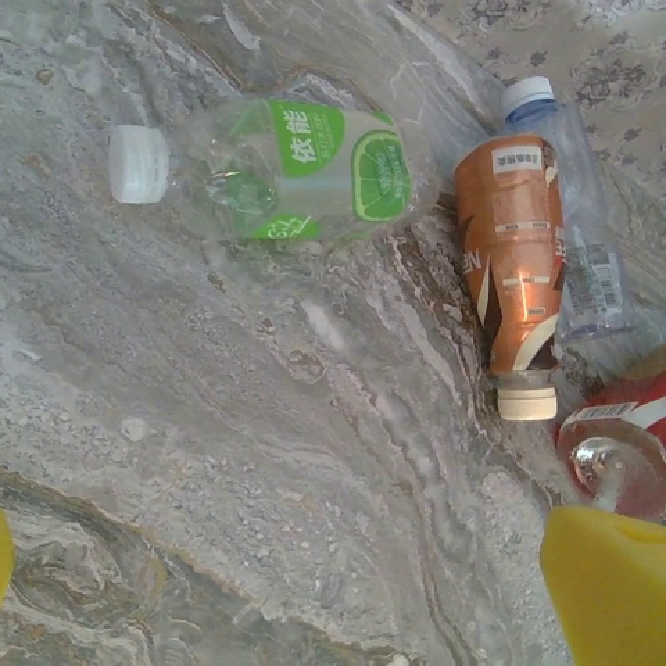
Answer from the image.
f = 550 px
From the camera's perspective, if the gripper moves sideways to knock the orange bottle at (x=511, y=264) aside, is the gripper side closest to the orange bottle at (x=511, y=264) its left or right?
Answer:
right
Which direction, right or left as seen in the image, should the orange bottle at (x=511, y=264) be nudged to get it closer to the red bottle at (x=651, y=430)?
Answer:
right
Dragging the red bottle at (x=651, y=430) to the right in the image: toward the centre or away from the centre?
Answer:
away from the centre
